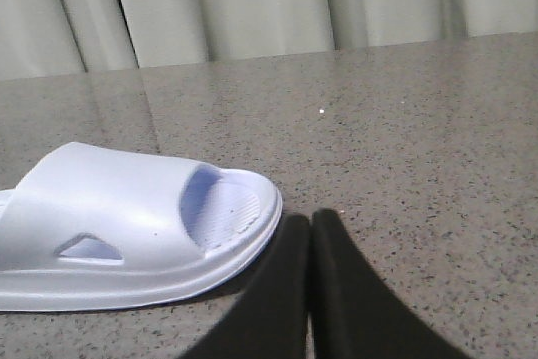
[INFO] lateral correction for the slipper seen at (103, 228): Left
[INFO] tool tip to the slipper seen at (103, 228) along axis: 10.0 cm
